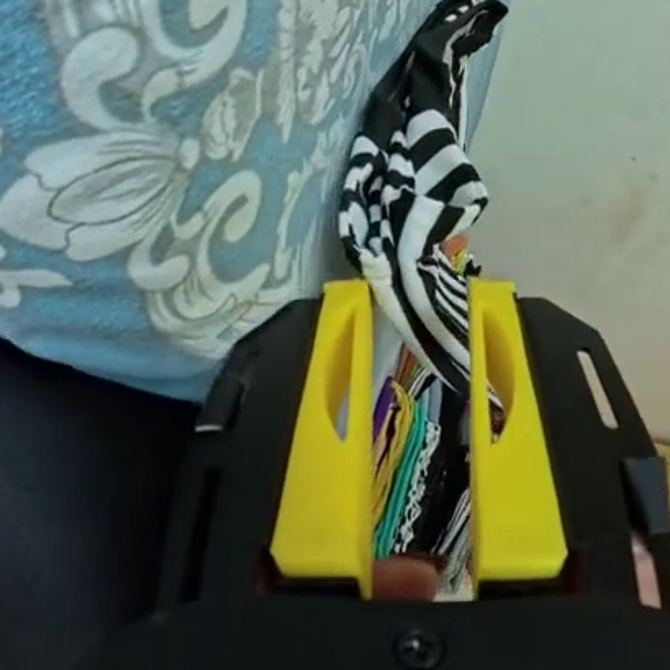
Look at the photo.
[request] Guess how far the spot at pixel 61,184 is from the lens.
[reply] approx. 8.0 cm
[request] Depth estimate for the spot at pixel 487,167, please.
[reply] approx. 117.3 cm
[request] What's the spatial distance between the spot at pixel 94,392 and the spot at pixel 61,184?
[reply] approx. 9.3 cm
